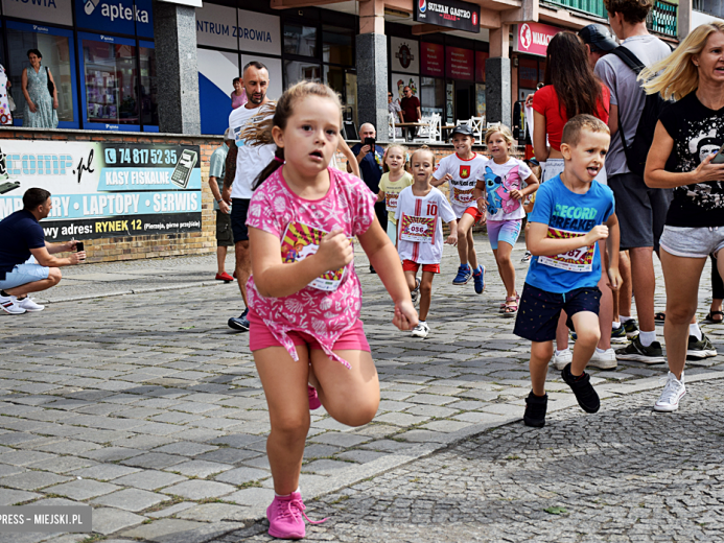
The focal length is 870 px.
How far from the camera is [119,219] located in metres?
14.7

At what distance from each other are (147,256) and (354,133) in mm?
7290

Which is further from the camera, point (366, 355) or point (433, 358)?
point (433, 358)

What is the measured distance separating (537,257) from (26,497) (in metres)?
2.75

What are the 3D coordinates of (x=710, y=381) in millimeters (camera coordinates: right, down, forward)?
(2185, 690, 5409)

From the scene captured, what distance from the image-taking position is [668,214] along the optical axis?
474 centimetres

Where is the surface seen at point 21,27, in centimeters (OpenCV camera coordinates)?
(-700, -502, 1798)

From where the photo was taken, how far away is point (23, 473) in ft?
13.0

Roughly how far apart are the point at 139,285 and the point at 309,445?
815cm

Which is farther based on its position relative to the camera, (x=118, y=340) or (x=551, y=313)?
(x=118, y=340)

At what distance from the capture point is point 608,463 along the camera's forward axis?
12.7 feet

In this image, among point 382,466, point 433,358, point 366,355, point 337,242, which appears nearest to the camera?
point 337,242

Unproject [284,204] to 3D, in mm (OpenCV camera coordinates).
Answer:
(-279, -243, 3139)

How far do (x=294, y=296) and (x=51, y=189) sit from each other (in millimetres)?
11449

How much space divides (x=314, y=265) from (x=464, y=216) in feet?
20.7

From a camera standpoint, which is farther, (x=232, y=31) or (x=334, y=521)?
(x=232, y=31)

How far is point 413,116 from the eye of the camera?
24.4 m

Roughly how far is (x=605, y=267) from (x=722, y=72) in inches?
50.3

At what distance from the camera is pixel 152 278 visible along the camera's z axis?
12821 millimetres

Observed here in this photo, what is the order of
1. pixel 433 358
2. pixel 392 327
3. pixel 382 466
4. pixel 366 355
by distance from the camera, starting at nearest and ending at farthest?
pixel 366 355 → pixel 382 466 → pixel 433 358 → pixel 392 327

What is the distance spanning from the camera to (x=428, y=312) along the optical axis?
891cm

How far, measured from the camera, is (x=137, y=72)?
20.8 m

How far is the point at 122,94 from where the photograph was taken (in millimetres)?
20556
